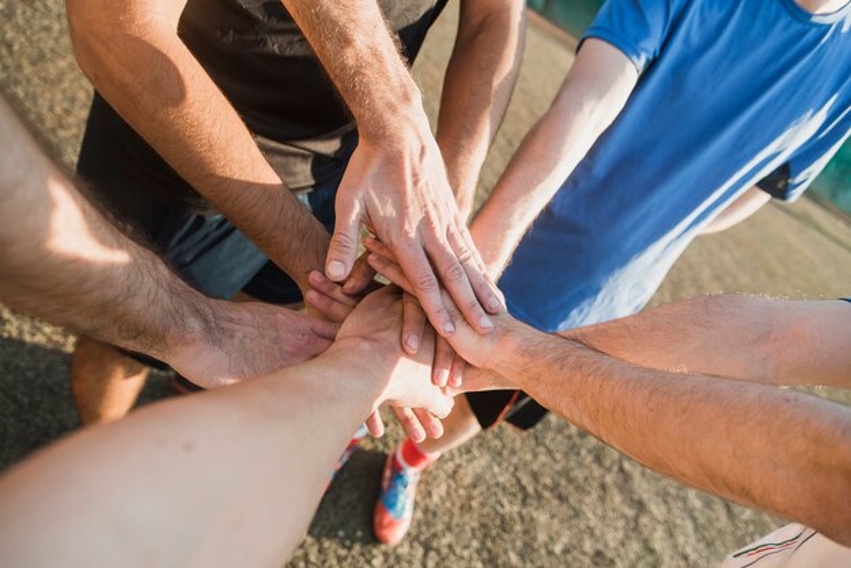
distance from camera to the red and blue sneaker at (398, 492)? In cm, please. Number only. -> 183
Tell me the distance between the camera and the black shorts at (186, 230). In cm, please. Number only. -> 158
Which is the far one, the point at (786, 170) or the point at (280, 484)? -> point at (786, 170)
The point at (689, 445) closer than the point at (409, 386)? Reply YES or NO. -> YES.
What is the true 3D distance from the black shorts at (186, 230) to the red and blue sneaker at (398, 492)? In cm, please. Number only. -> 63
